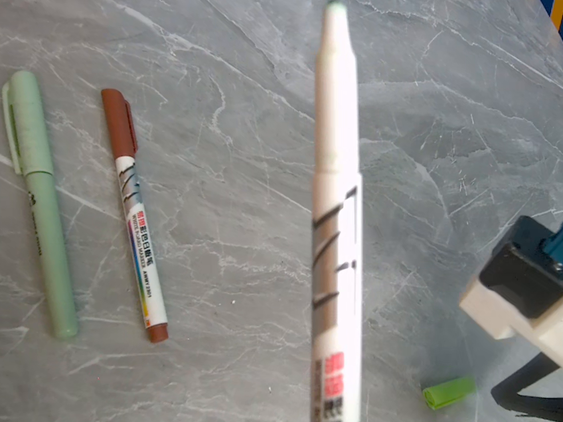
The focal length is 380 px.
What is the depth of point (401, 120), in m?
0.347
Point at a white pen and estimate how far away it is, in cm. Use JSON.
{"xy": [337, 183], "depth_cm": 7.2}
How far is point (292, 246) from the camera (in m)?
0.259
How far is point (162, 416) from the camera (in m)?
0.197
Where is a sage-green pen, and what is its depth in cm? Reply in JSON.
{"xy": [22, 102], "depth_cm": 20.1}
